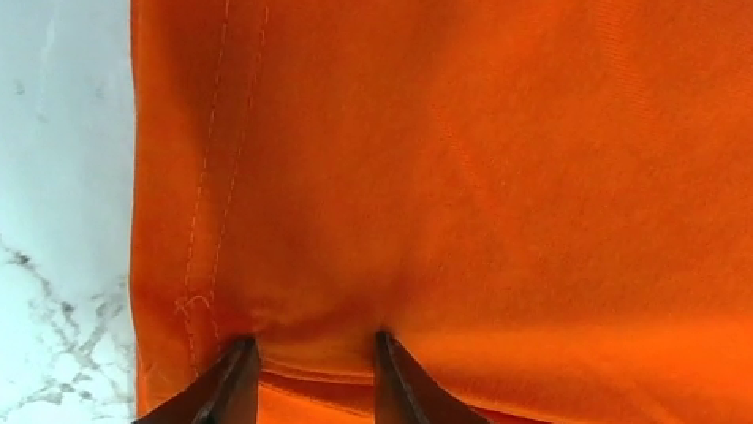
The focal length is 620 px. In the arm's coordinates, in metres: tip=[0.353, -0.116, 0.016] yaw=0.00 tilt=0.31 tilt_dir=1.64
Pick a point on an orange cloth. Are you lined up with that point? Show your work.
Orange cloth: pixel (511, 144)
Spot straight below the gripper: (312, 350)
Error right in the picture: about 0.040 m
Error up in the picture: about 0.052 m
Picture right, in the arm's axes = (cos(yaw), sin(yaw)) = (cos(0.00), sin(0.00)) = (1.000, 0.000)
Picture up, in the arm's axes = (-sin(yaw), cos(yaw)) = (0.000, 1.000)
Move = error right * picture right + error up * picture up = 0.040 * (1.000, 0.000) + 0.052 * (0.000, 1.000) = (0.040, 0.052) m
Target = tip + move = (0.353, -0.116) + (0.040, 0.052) = (0.393, -0.064) m
Distance to move = sqrt(0.040^2 + 0.052^2) = 0.066 m
Lined up (within 0.02 m)? 0.066 >= 0.02, so no
